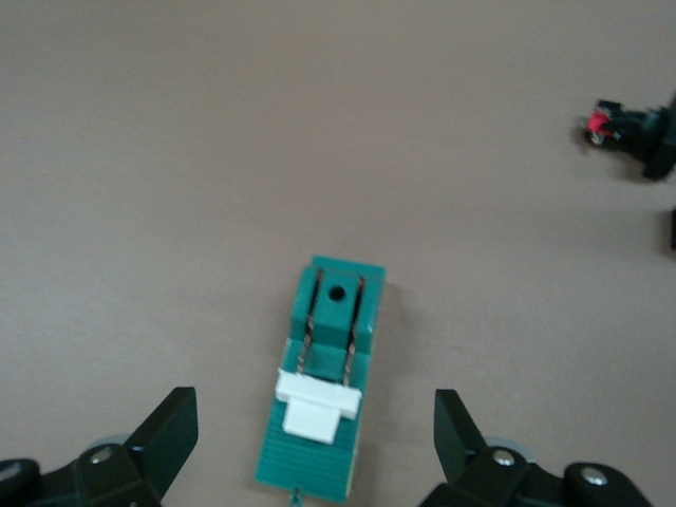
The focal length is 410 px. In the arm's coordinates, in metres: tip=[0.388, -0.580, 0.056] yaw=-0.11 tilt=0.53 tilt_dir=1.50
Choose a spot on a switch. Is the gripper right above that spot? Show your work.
Switch: pixel (336, 317)
Spot straight below the gripper: (319, 416)
Offset right in the image ~ 0.008 m
Offset up in the image ~ 0.045 m
Image right, in the arm's axes = (cos(yaw), sin(yaw)) = (cos(-0.11), sin(-0.11)) = (0.994, -0.110)
Image up, in the arm's axes = (-sin(yaw), cos(yaw)) = (0.110, 0.994)
Move = offset right * image right + offset up * image up = 0.008 * (0.994, -0.110) + 0.045 * (0.110, 0.994) = (0.013, 0.044) m
Goal = tip + move = (0.388, -0.580) + (0.013, 0.044) = (0.401, -0.536) m
Distance to move = sqrt(0.013**2 + 0.044**2) = 0.046 m
Lined up (within 0.02 m)? 0.046 >= 0.02, so no
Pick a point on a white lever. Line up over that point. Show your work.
White lever: pixel (315, 407)
Spot straight below the gripper: (319, 416)
Offset right in the image ~ -0.001 m
Offset up in the image ~ 0.004 m
Image right, in the arm's axes = (cos(yaw), sin(yaw)) = (cos(-0.11), sin(-0.11)) = (0.994, -0.110)
Image up, in the arm's axes = (-sin(yaw), cos(yaw)) = (0.110, 0.994)
Move = offset right * image right + offset up * image up = -0.001 * (0.994, -0.110) + 0.004 * (0.110, 0.994) = (-0.001, 0.004) m
Goal = tip + move = (0.388, -0.580) + (-0.001, 0.004) = (0.387, -0.576) m
Distance to move = sqrt((-0.001)**2 + 0.004**2) = 0.004 m
Lined up before the move (within 0.02 m)? 0.004 < 0.02, so yes
